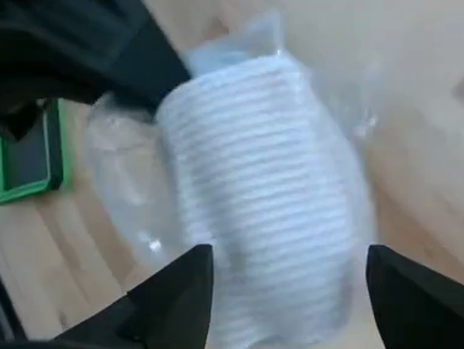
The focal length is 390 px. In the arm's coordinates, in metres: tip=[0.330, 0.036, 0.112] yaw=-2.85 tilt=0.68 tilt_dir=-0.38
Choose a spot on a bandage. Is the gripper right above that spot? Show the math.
Bandage: at (261, 217)
Spot straight below the gripper: (309, 256)
Offset right in the image ~ -0.012 m
Offset up in the image ~ 0.012 m
Image right, in the arm's axes = (cos(yaw), sin(yaw)) = (cos(-2.85), sin(-2.85)) = (-0.958, -0.287)
Image up, in the arm's axes = (-sin(yaw), cos(yaw)) = (0.287, -0.958)
Move = offset right * image right + offset up * image up = -0.012 * (-0.958, -0.287) + 0.012 * (0.287, -0.958) = (0.015, -0.008) m
Goal = tip + move = (0.330, 0.036) + (0.015, -0.008) = (0.345, 0.028) m
Length of the move = sqrt(0.015**2 + (-0.008)**2) = 0.017 m
Lined up (within 0.02 m)? 0.017 < 0.02, so yes
